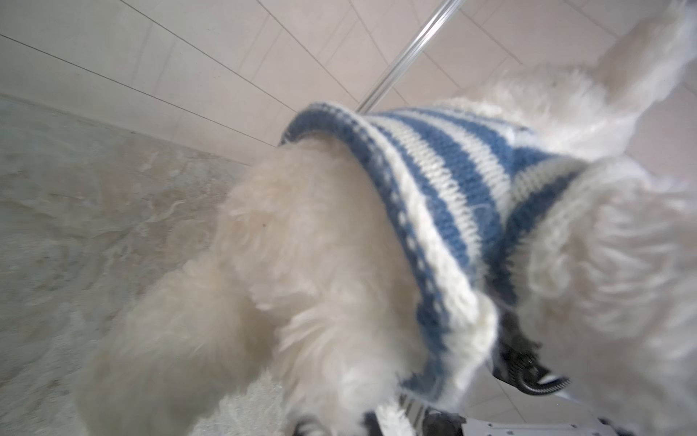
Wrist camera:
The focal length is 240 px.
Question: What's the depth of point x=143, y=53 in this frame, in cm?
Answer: Somewhere near 43.0 centimeters.

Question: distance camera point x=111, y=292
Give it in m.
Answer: Looks like 0.311 meters.

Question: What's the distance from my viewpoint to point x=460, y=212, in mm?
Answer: 66 millimeters from the camera.

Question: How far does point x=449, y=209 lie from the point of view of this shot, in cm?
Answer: Approximately 6.5 centimeters.

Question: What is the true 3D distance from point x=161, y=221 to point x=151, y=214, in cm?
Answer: I'd say 1.8 centimeters.

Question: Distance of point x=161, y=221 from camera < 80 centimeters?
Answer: Yes

